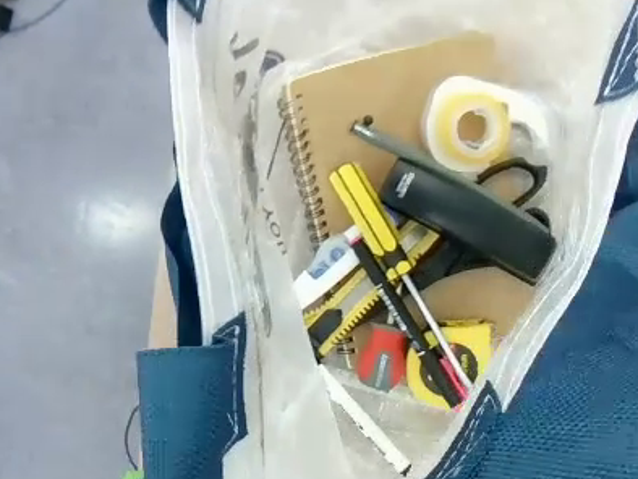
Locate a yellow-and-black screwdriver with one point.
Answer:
(370,214)

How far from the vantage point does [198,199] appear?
0.120 metres

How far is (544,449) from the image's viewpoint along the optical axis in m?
0.091

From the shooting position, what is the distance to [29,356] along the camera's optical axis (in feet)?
4.470

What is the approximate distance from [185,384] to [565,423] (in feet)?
0.235

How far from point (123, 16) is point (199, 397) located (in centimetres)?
142.5

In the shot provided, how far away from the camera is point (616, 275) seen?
100mm

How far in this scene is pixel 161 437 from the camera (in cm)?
10.7

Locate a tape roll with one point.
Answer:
[473, 125]

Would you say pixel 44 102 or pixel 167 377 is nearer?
pixel 167 377

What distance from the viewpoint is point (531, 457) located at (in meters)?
0.090

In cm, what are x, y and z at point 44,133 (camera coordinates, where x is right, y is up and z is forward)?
(-68.7, 28.5, 135.5)

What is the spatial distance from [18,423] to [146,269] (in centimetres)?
58.1

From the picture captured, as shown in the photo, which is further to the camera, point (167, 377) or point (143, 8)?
point (143, 8)

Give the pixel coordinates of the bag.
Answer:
[297,5]

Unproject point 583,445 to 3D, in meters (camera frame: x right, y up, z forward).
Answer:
(0.046, -0.035, 0.090)

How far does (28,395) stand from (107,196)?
1.858 feet

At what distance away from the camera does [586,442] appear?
90 mm

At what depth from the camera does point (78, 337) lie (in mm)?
1340
